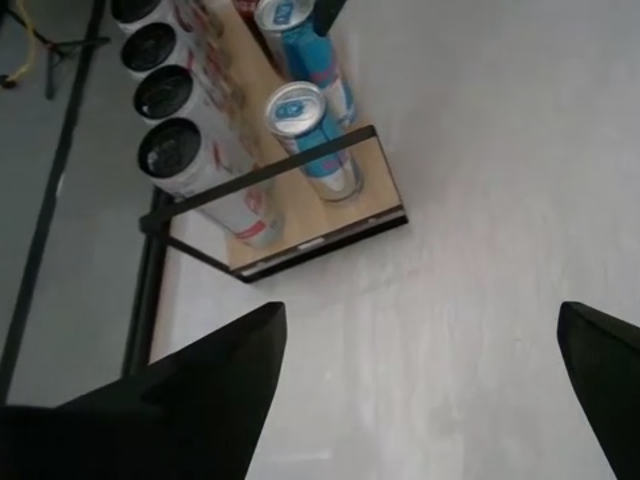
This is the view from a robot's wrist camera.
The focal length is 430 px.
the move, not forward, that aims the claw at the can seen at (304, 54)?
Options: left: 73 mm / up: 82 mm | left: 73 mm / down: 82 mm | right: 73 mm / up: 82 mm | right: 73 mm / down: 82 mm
left: 73 mm / up: 82 mm
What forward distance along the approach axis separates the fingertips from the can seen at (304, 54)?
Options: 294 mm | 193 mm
294 mm
